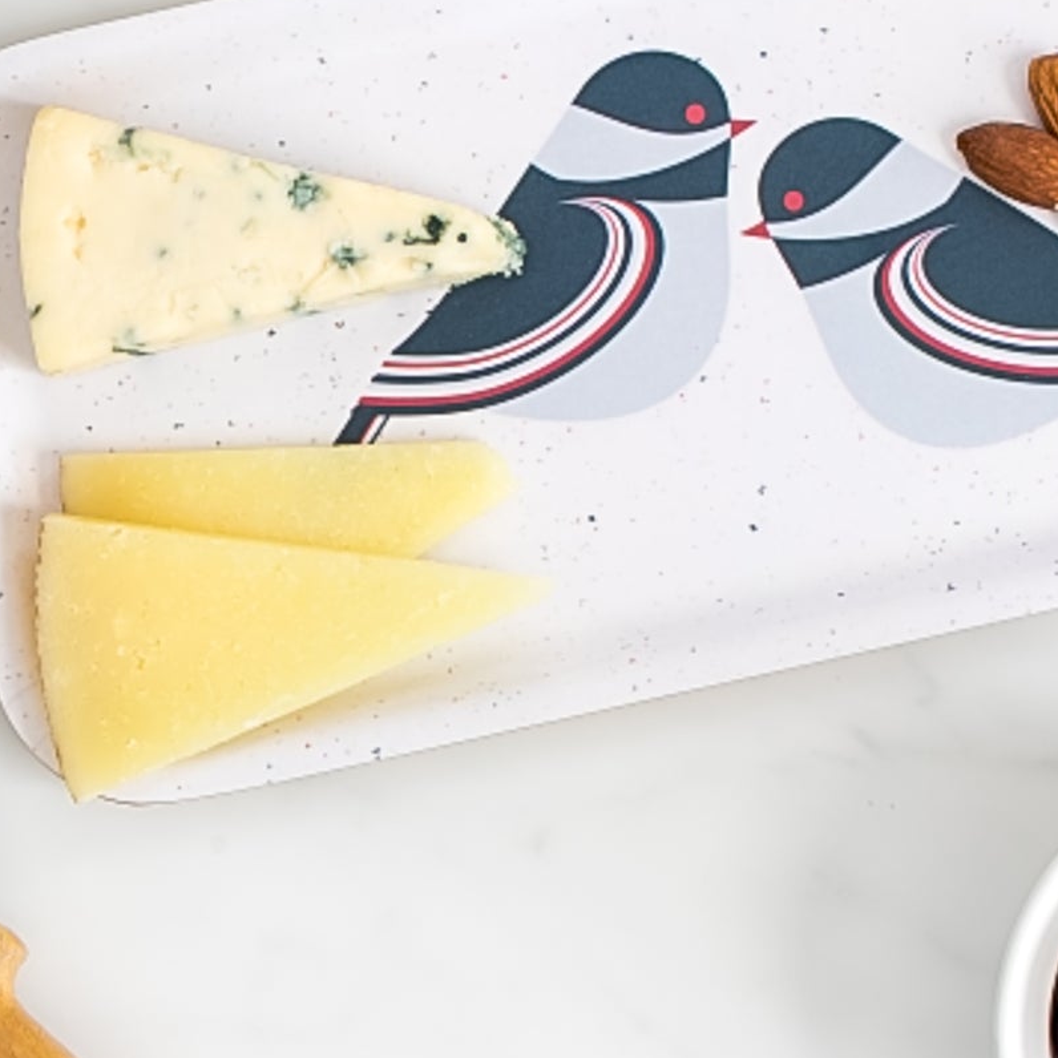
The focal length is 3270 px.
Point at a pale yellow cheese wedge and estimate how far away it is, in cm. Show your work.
Pixel: (222, 637)
Edge pixels: (41, 663), (541, 582)
Span in the image = √((541 − 41)² + (663 − 582)²) = 507 px
Actual span ≈ 9.1 cm
Depth = focal length × actual span ÷ span in the image = 3270 × 9.1 ÷ 507 = 58.7 cm
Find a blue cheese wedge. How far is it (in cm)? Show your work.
Pixel: (213, 241)
Edge pixels: (20, 237), (524, 245)
Span in the image = √((524 − 20)² + (245 − 237)²) = 504 px
Actual span ≈ 9.1 cm
Depth = focal length × actual span ÷ span in the image = 3270 × 9.1 ÷ 504 = 59.0 cm
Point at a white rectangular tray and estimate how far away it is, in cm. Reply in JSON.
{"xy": [767, 400], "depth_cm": 60.2}
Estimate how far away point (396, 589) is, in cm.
59.2
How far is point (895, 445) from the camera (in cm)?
60.2
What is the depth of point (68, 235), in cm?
59.3
